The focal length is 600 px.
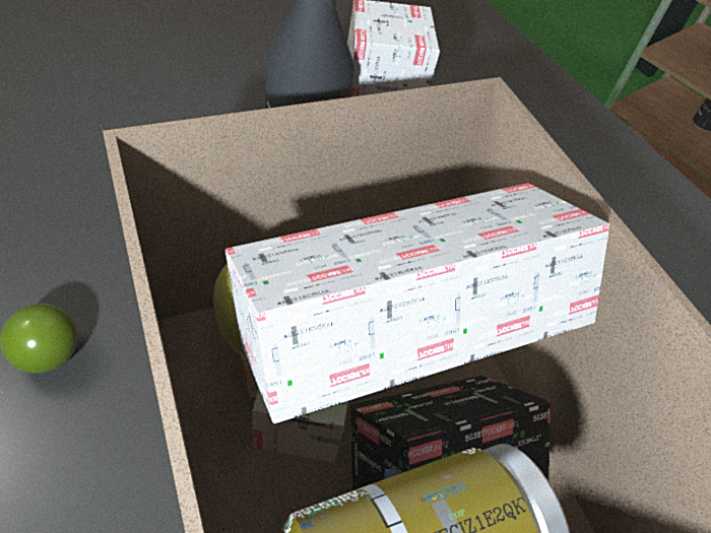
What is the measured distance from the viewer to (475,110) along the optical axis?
19.05 inches

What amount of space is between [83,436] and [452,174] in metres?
0.380

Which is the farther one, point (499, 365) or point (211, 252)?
point (499, 365)

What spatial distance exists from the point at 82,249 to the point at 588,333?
0.468m

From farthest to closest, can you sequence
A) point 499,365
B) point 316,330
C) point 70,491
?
1. point 499,365
2. point 70,491
3. point 316,330

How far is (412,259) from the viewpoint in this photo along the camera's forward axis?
319 mm

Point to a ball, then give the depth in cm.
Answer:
(39, 338), 46.8 cm

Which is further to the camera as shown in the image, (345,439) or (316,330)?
(345,439)

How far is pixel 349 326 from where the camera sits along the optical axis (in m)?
0.305

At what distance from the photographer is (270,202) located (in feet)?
1.571

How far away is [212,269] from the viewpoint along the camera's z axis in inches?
20.40

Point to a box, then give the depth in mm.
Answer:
(411, 293), 311 mm

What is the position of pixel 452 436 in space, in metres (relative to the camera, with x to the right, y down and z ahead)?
(0.064, 0.111, 0.394)

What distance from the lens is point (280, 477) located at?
0.475 metres

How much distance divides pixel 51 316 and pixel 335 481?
26.4 cm

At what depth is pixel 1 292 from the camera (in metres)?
0.546

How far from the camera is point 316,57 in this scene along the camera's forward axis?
47.8 centimetres

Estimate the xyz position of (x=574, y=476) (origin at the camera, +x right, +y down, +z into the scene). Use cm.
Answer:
(17.8, 17.1, 49.0)

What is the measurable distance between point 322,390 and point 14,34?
2.428 ft
